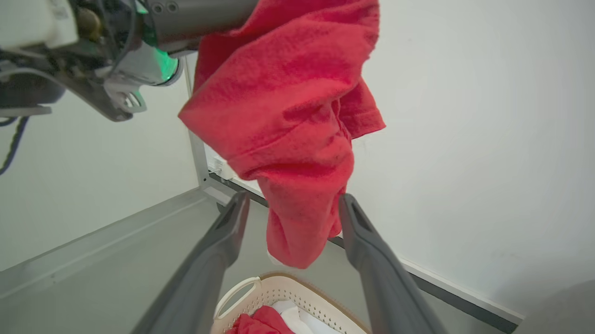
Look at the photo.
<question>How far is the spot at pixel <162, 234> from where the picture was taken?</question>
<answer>80.0 cm.</answer>
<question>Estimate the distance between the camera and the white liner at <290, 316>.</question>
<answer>50.0 cm.</answer>
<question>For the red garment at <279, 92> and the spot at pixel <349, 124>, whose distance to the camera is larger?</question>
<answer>The spot at pixel <349, 124>.</answer>
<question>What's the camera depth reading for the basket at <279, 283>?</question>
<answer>50.6 cm.</answer>
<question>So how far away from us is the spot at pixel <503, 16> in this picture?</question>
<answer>34.8 cm.</answer>
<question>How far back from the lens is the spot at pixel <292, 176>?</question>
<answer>11.1 cm.</answer>
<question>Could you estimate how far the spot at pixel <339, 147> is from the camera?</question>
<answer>11.4 cm.</answer>
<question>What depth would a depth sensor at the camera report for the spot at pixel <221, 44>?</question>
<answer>11.3 cm.</answer>
